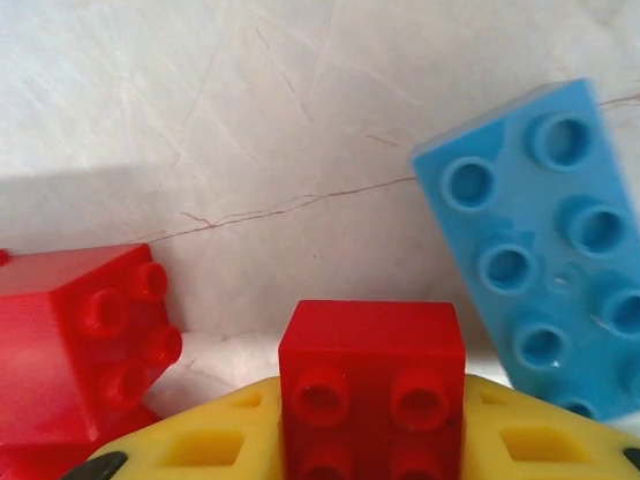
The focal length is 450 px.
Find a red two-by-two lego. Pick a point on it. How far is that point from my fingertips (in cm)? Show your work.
Where the fingertips would meet: pixel (370, 402), depth ≈ 9.3 cm
Red two-by-two lego: pixel (371, 397), depth ≈ 7.5 cm
Forward = object depth - fingertip depth = 7.5 - 9.3 = -1.8 cm
Right of the fingertips ≈ 0.0 cm
Down from the fingertips ≈ -0.8 cm
Distance = sqrt(forward^2 + right^2 + down^2) = sqrt((-1.8)^2 + 0.0^2 + (-0.8)^2) = 2.0 cm
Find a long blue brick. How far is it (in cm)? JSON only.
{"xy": [554, 253], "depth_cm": 7.9}
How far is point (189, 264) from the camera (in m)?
0.109
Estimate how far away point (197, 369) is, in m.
0.117
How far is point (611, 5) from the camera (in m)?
0.086
